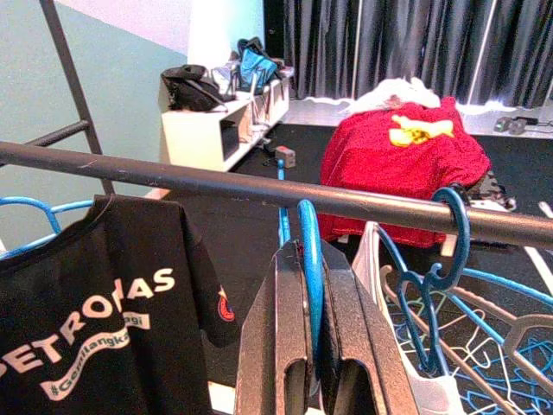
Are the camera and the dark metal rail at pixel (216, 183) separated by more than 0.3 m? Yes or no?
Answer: no
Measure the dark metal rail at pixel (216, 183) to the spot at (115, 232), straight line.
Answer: Roughly 0.231 m.
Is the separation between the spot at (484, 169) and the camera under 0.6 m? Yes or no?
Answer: no
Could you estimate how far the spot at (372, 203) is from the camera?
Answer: Approximately 0.179 m.
